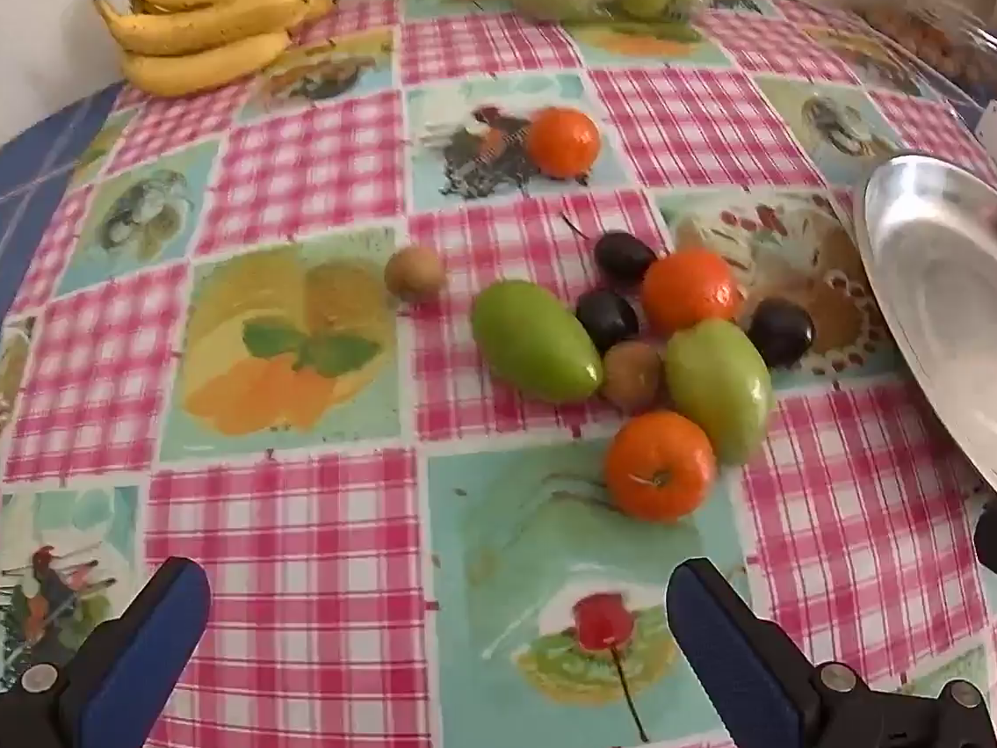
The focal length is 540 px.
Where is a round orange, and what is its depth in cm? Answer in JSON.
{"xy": [660, 464], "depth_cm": 17.1}
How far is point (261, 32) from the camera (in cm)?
33.9
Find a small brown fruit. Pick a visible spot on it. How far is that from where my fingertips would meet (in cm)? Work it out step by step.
Where the fingertips would meet: at (435, 548), depth: about 13.1 cm
Small brown fruit: at (416, 273), depth: about 22.1 cm
Forward = object depth - fingertip depth = 22.1 - 13.1 = 9.0 cm
Right of the fingertips: about -0.8 cm
Down from the fingertips: about -9.1 cm
Distance = sqrt(forward^2 + right^2 + down^2) = sqrt(9.0^2 + (-0.8)^2 + (-9.1)^2) = 12.8 cm
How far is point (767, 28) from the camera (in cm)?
31.5
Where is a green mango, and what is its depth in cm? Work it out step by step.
Position in the image: (533, 341)
Opposite edges: (490, 285), (576, 401)
Size in the image = sqrt((576 - 490)^2 + (401 - 285)^2) = 144 px
Actual size: about 5.6 cm
Distance from the camera = focal length * actual size / size in the image = 540 * 5.6 / 144 = 21.0 cm
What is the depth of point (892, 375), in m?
0.20
